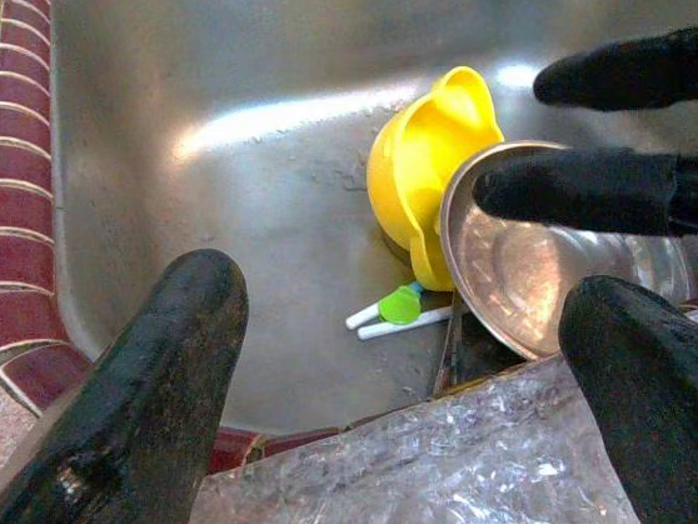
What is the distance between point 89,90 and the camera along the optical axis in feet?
0.78

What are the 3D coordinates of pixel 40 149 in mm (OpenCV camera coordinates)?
(-98, -36, 164)

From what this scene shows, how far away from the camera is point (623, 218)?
149mm

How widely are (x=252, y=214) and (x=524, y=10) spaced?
27.3 centimetres

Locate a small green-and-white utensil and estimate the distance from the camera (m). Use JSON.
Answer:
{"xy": [398, 308], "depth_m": 0.307}

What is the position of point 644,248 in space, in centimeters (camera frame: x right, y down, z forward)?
(17.9, -0.8, 29.5)

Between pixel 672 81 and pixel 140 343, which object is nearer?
pixel 140 343

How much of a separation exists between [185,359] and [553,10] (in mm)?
432

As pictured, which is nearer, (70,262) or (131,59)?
(70,262)

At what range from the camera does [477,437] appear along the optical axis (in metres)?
0.10

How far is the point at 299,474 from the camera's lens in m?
0.09

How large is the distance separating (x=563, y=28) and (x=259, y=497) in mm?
436

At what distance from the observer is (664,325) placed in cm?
7.6

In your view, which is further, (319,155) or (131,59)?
(319,155)

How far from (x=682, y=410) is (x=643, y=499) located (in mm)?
19

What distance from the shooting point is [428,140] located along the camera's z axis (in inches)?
12.45

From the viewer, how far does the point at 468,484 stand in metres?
0.10

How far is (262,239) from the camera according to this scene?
0.34m
